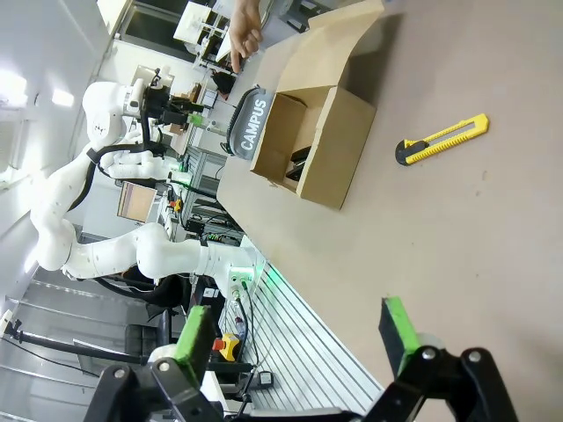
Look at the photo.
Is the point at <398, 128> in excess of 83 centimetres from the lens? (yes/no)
no

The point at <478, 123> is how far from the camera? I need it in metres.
Maybe 0.308 metres.

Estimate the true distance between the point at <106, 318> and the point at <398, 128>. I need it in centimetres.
Approximately 465.0 centimetres.

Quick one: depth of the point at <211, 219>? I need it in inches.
About 102.2 inches.

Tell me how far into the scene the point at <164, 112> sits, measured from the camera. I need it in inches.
Maybe 30.4 inches.

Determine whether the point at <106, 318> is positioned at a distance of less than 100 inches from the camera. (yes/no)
no

